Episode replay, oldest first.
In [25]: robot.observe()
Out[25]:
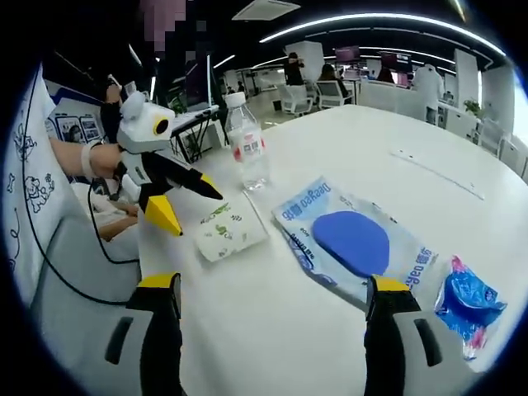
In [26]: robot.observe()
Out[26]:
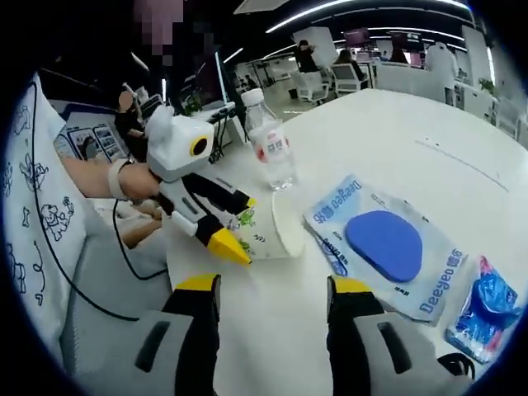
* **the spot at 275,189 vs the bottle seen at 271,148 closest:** bottle seen at 271,148
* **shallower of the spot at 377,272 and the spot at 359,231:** spot at 377,272
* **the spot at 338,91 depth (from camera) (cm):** 249.0
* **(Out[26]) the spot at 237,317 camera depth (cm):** 16.6
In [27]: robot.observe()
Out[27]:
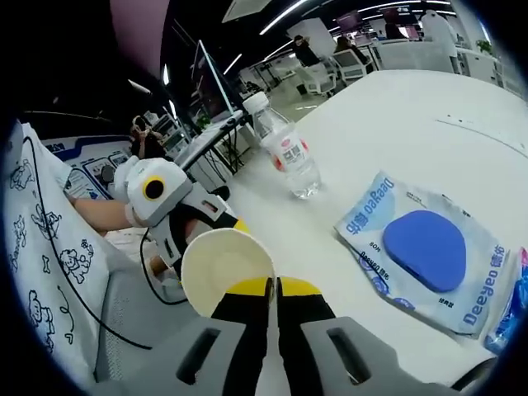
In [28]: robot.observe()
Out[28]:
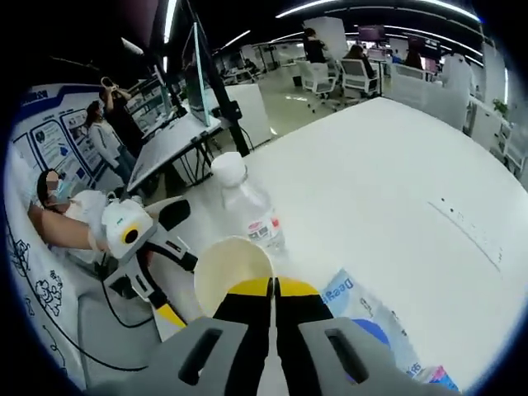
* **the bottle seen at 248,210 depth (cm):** 17.9
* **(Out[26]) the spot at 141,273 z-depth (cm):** 22.2
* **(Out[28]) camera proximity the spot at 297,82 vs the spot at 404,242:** spot at 404,242
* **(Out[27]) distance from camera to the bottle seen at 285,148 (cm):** 22.0
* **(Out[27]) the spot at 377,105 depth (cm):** 36.7
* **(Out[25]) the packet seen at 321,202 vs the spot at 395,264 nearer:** spot at 395,264
